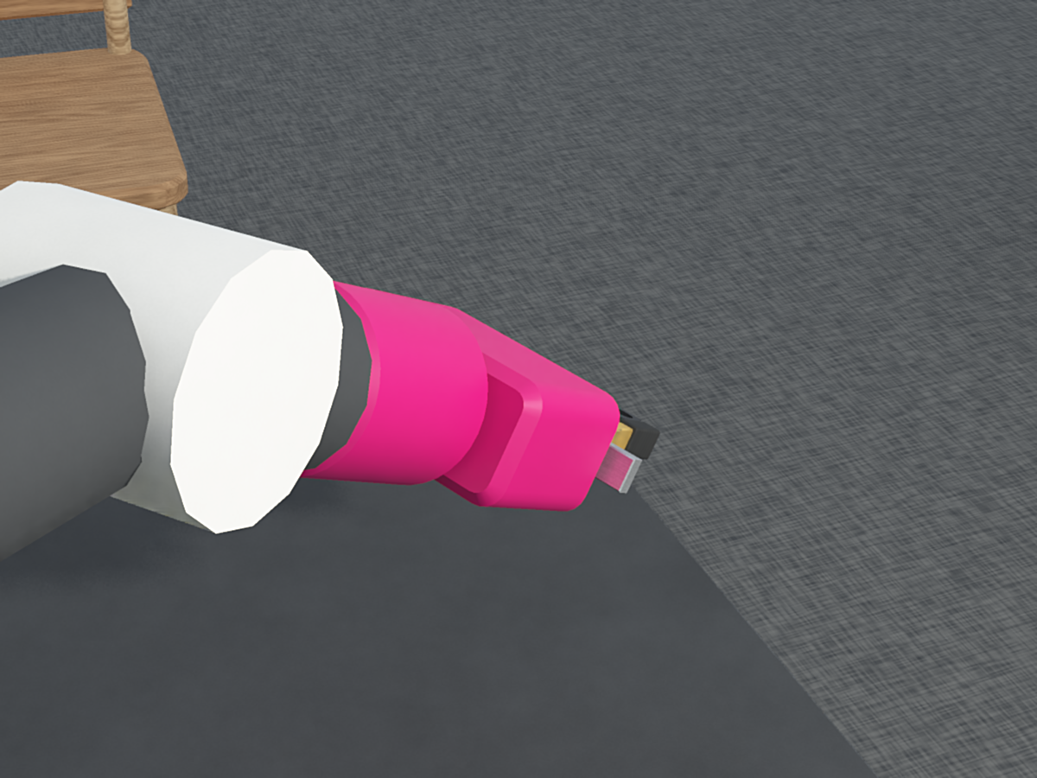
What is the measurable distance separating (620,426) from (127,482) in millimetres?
275

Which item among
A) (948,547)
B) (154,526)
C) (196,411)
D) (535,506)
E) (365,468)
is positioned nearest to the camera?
(196,411)

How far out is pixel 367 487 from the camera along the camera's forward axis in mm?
916

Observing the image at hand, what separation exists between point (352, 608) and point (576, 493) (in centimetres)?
20.9

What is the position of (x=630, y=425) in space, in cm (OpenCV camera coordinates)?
(4.3, 1.4, 73.2)

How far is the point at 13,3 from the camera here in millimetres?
2242

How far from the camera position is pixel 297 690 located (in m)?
0.79

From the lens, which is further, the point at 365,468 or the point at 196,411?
the point at 365,468

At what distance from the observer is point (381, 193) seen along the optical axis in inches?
119.47

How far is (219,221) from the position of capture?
294.2 centimetres

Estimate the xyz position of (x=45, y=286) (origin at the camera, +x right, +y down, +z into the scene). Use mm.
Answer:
(-118, -25, 472)

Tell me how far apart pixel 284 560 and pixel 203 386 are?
1.300 feet

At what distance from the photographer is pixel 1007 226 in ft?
9.69

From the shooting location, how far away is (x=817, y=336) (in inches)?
104.40

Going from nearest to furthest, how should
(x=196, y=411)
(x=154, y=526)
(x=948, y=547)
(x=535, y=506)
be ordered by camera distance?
(x=196, y=411) → (x=535, y=506) → (x=154, y=526) → (x=948, y=547)

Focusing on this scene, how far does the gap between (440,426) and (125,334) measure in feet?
0.49

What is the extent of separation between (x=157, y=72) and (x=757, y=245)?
1227mm

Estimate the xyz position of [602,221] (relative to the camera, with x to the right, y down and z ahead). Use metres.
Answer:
(0.131, -0.261, 2.954)

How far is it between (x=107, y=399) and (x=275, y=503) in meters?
0.08

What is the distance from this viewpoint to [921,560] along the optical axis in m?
2.21

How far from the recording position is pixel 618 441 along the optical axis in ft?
2.37

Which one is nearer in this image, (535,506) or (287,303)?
(287,303)
